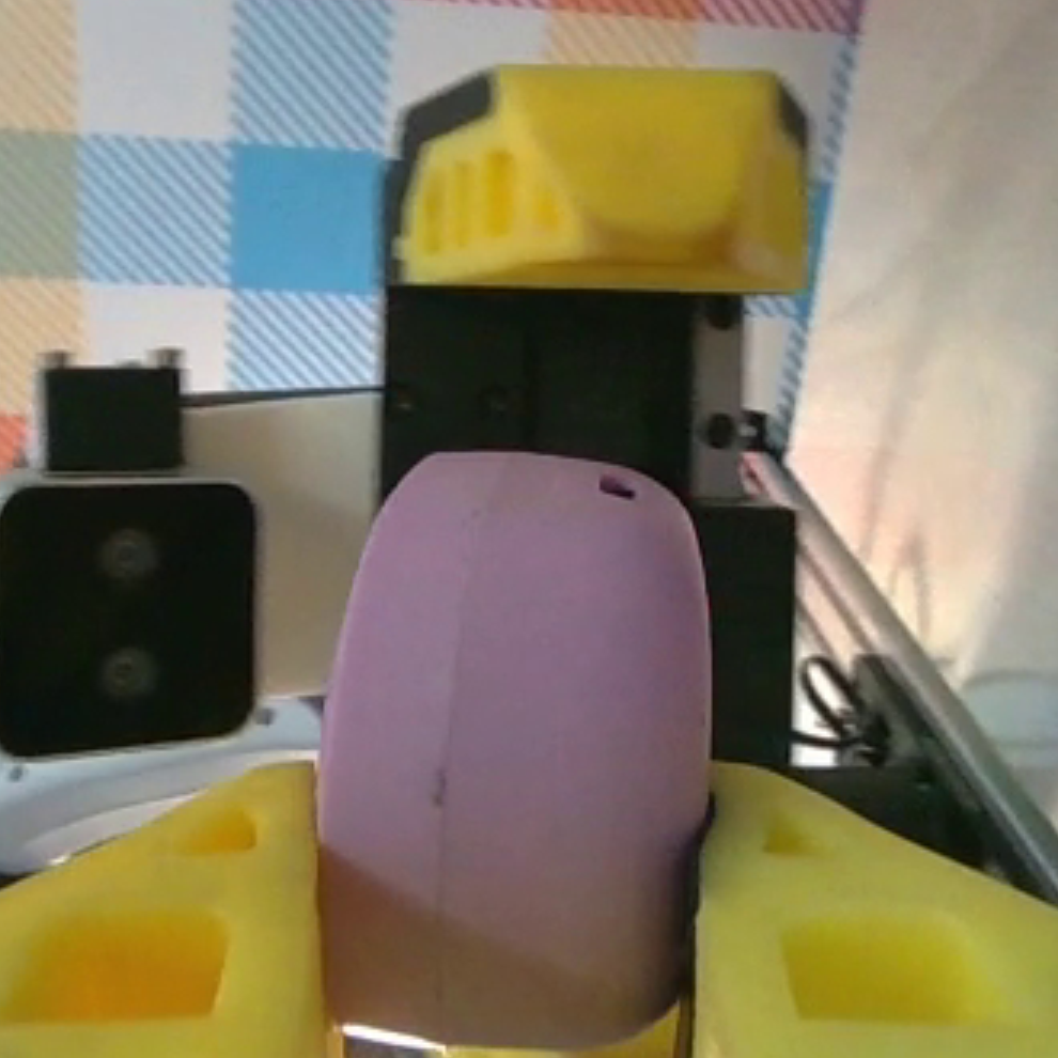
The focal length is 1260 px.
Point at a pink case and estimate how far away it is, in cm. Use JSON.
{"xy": [511, 815], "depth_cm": 7.9}
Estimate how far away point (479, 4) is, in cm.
71.0
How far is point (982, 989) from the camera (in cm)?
6.9
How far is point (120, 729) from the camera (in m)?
0.187
